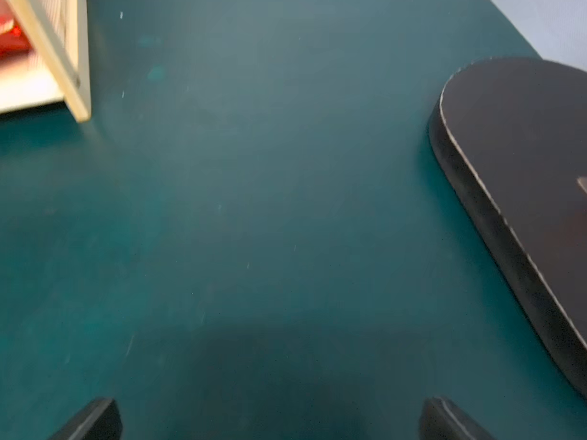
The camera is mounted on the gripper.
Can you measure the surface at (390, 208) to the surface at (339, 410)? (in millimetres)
104 millimetres
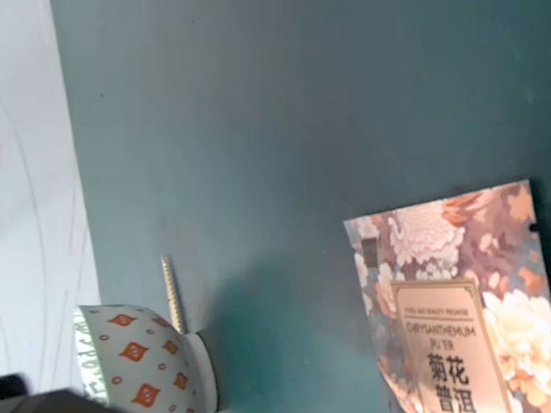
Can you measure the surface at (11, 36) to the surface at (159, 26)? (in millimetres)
440 millimetres
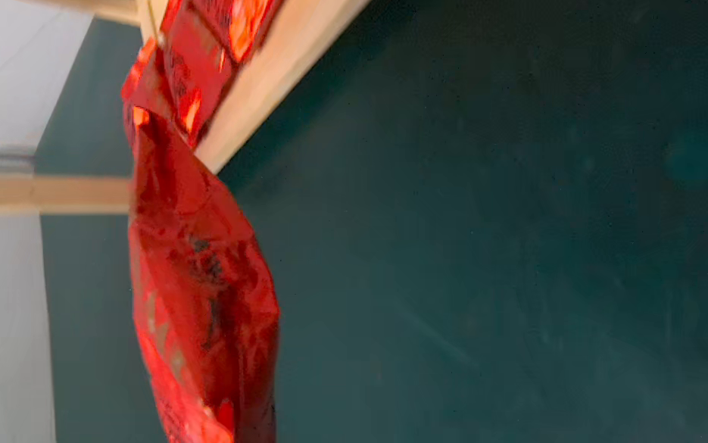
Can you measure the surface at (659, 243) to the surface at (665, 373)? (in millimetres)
35 millimetres
